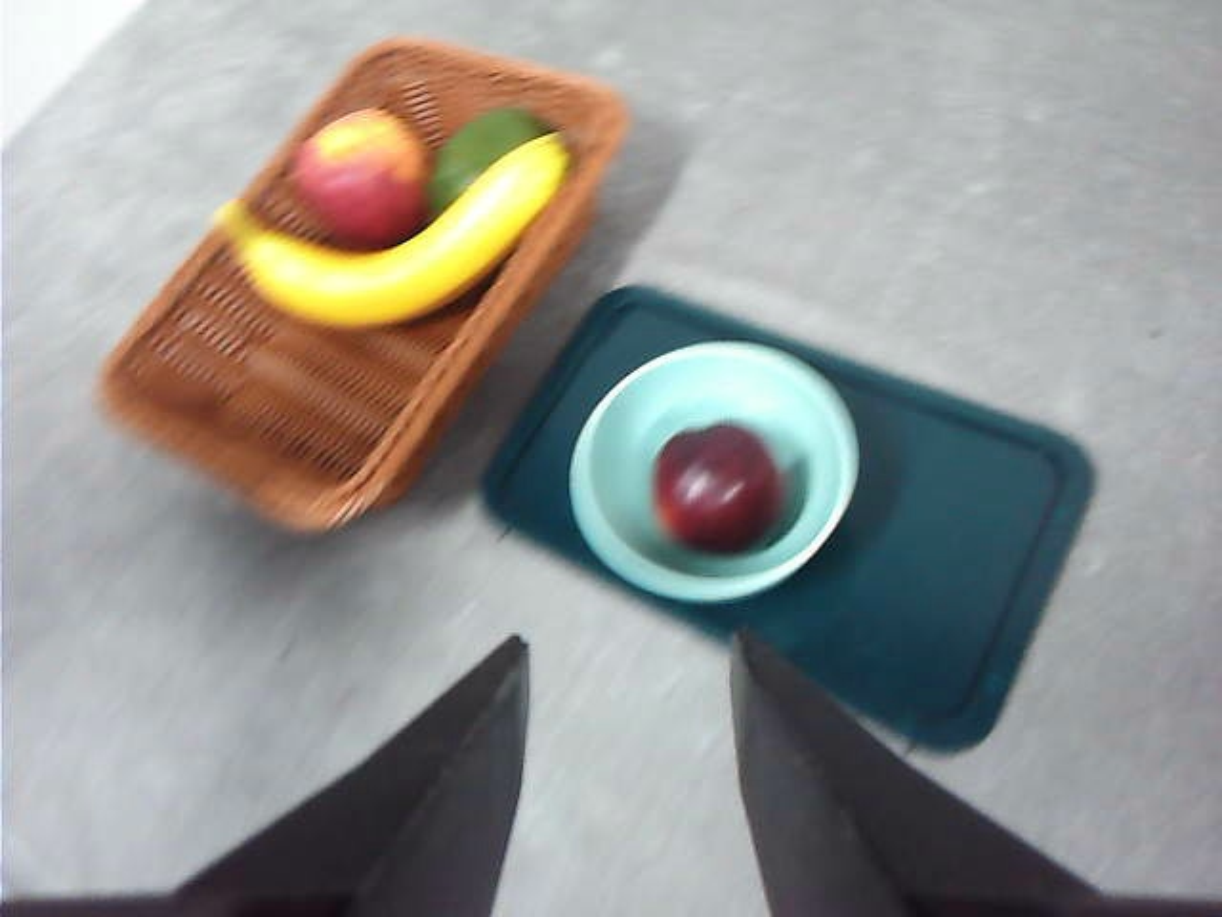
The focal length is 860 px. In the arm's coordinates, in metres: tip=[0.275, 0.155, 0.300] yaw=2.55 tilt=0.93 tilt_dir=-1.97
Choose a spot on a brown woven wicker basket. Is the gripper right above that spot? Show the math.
Brown woven wicker basket: at (270, 409)
Going straight down, the gripper lands at: (787, 860)
Error right in the picture ≈ -0.267 m
Error up in the picture ≈ 0.234 m
Picture right, in the arm's axes = (cos(yaw), sin(yaw)) = (cos(2.55), sin(2.55)) = (-0.830, 0.558)
Picture up, in the arm's axes = (-sin(yaw), cos(yaw)) = (-0.558, -0.830)
Move = error right · picture right + error up · picture up = -0.267 · (-0.830, 0.558) + 0.234 · (-0.558, -0.830) = (0.091, -0.343) m
New position = tip + move = (0.275, 0.155) + (0.091, -0.343) = (0.366, -0.188) m
Distance to move = √(0.091² + (-0.343)²) = 0.355 m
Lined up (within 0.02 m)? 0.355 ≥ 0.02, so no
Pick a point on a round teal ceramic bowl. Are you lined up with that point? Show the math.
Round teal ceramic bowl: at (802, 409)
Going straight down, the gripper lands at: (787, 860)
Error right in the picture ≈ 0.027 m
Error up in the picture ≈ 0.178 m
Picture right, in the arm's axes = (cos(yaw), sin(yaw)) = (cos(2.55), sin(2.55)) = (-0.830, 0.558)
Picture up, in the arm's axes = (-sin(yaw), cos(yaw)) = (-0.558, -0.830)
Move = error right · picture right + error up · picture up = 0.027 · (-0.830, 0.558) + 0.178 · (-0.558, -0.830) = (-0.122, -0.133) m
New position = tip + move = (0.275, 0.155) + (-0.122, -0.133) = (0.153, 0.022) m
Distance to move = √((-0.122)² + (-0.133)²) = 0.180 m
Lined up (within 0.02 m)? 0.180 ≥ 0.02, so no
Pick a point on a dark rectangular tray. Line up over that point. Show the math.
Dark rectangular tray: at (955, 595)
Going straight down, the gripper lands at: (787, 860)
Error right in the picture ≈ 0.083 m
Error up in the picture ≈ 0.105 m
Picture right, in the arm's axes = (cos(yaw), sin(yaw)) = (cos(2.55), sin(2.55)) = (-0.830, 0.558)
Picture up, in the arm's axes = (-sin(yaw), cos(yaw)) = (-0.558, -0.830)
Move = error right · picture right + error up · picture up = 0.083 · (-0.830, 0.558) + 0.105 · (-0.558, -0.830) = (-0.127, -0.041) m
New position = tip + move = (0.275, 0.155) + (-0.127, -0.041) = (0.148, 0.114) m
Distance to move = √((-0.127)² + (-0.041)²) = 0.133 m
Lined up to begin with (within 0.02 m)? 0.133 ≥ 0.02, so no
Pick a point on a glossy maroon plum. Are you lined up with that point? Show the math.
Glossy maroon plum: at (720, 488)
Going straight down, the gripper lands at: (787, 860)
Error right in the picture ≈ -0.010 m
Error up in the picture ≈ 0.137 m
Picture right, in the arm's axes = (cos(yaw), sin(yaw)) = (cos(2.55), sin(2.55)) = (-0.830, 0.558)
Picture up, in the arm's axes = (-sin(yaw), cos(yaw)) = (-0.558, -0.830)
Move = error right · picture right + error up · picture up = -0.010 · (-0.830, 0.558) + 0.137 · (-0.558, -0.830) = (-0.068, -0.119) m
New position = tip + move = (0.275, 0.155) + (-0.068, -0.119) = (0.207, 0.036) m
Distance to move = √((-0.068)² + (-0.119)²) = 0.137 m
Lined up (within 0.02 m)? 0.137 ≥ 0.02, so no
